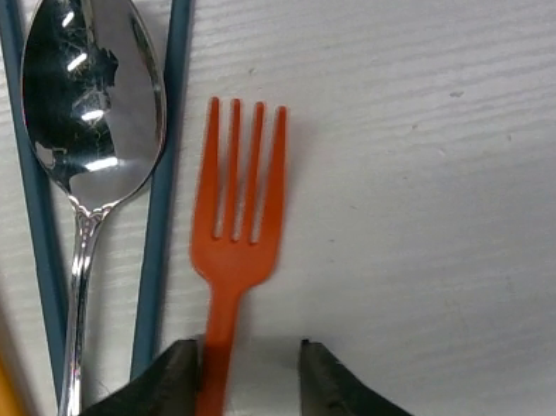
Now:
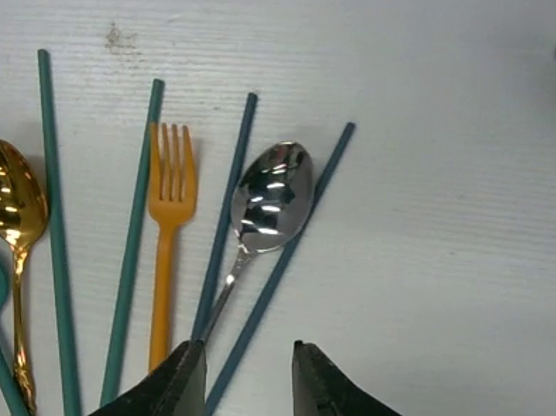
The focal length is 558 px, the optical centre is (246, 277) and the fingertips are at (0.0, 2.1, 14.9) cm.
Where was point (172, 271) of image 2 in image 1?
out of view
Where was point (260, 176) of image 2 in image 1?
[45, 53]
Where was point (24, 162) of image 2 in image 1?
out of view
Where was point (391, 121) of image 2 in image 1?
out of view
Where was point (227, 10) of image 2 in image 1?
out of view
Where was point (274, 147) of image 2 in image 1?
out of view
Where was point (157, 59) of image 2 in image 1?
out of view
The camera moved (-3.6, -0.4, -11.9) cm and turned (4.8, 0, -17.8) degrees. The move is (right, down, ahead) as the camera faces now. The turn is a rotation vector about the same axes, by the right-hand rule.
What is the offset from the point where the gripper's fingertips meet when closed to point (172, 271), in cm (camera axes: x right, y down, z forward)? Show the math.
In image 1: out of view, so can't triangulate
Depth by eye ≈ 27.2 cm
Right of the camera = (x - centre x) × depth / focal length = (172 - 246) × 27.2 / 558 = -3.6 cm
Down from the camera = (y - centre y) × depth / focal length = (271 - 277) × 27.2 / 558 = -0.3 cm
Offset = (right, down, depth) - fingertips = (-3.6, -0.3, 27.2) - (0.0, 2.1, 14.9) = (-3.6, -2.4, 12.3) cm
Would closing now pinch that exact spot? no
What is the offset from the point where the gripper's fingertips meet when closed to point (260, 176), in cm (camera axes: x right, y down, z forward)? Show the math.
In image 1: (45, 53)
Lens distortion: small
Without the rotation = (45, 53) rotated by (-4.8, 0, 17.8) degrees = (120, 57)
Shift in x = 120 - 260 = -140 px
Pixels from centre = 120 - 246 = -126 px
Depth = (focal length × move right - pixels from centre × move ahead) / shift = (558 × (-3.6) - (-126) × (-11.9)) / (-140) = (-2008.8 - 1499.4) / (-140) = -3508.2 / (-140) = 25.1 cm
Right of the camera = (x - centre x) × depth / focal length = (260 - 246) × 25.1 / 558 = 0.6 cm
Down from the camera = (y - centre y) × depth / focal length = (176 - 277) × 25.1 / 558 = -4.5 cm
Offset = (right, down, depth) - fingertips = (0.6, -4.5, 25.1) - (0.0, 2.1, 14.9) = (0.6, -6.6, 10.2) cm
Would closing now pinch that exact spot? no
